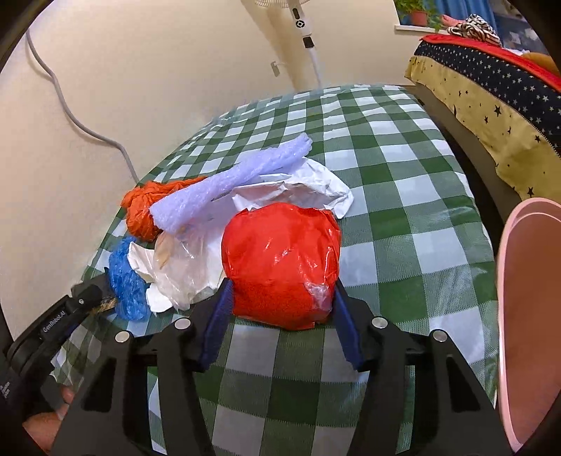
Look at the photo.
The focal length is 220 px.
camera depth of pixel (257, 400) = 3.7 in
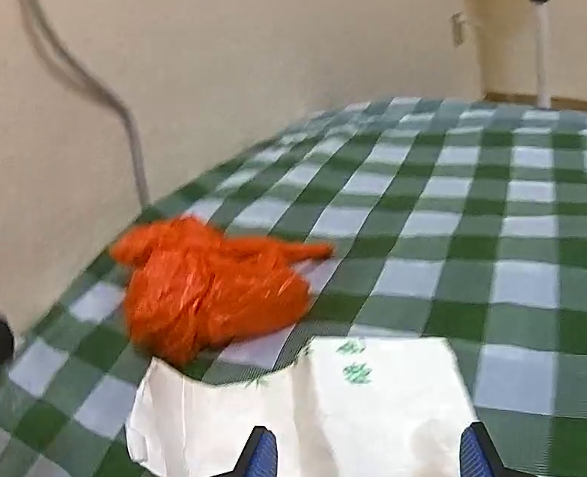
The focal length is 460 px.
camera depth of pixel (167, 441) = 6.3 in
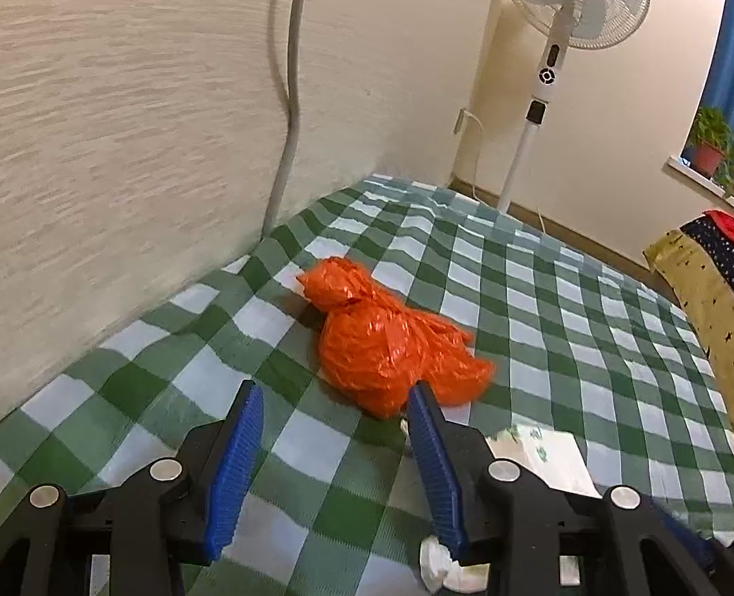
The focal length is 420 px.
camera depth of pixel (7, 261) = 4.9 in
